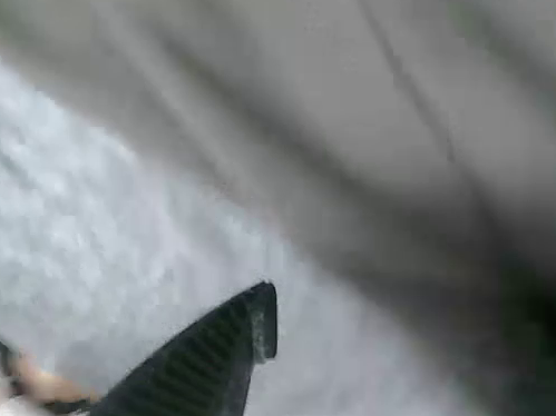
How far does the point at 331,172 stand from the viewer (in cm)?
13.7

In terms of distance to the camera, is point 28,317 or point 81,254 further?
point 28,317

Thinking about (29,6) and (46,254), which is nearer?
(29,6)

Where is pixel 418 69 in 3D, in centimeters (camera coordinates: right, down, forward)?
(3.3, -3.3, 11.7)

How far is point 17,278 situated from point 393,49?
0.522ft

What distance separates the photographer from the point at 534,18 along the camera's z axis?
105 mm

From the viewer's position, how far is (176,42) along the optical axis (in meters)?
0.13

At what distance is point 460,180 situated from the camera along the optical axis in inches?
4.76

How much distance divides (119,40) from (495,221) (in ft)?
0.35

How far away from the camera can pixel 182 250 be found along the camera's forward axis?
166 mm

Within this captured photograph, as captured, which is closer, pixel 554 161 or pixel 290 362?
pixel 554 161

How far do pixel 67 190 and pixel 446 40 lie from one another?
4.75 inches

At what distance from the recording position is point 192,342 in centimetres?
10.6

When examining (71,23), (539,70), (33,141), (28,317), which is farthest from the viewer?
(28,317)

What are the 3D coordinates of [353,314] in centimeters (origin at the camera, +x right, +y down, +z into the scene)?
(2.4, 3.3, 15.4)

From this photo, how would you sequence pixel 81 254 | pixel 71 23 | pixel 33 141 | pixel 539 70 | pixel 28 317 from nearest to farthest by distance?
pixel 539 70
pixel 71 23
pixel 33 141
pixel 81 254
pixel 28 317

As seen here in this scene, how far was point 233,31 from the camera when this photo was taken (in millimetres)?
124

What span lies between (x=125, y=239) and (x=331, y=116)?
0.08 metres

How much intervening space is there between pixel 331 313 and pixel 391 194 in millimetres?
47

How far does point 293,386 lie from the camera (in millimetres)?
190

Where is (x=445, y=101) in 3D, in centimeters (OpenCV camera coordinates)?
(4.0, -2.6, 11.9)

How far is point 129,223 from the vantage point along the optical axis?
0.17 m

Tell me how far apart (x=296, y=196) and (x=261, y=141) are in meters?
0.02
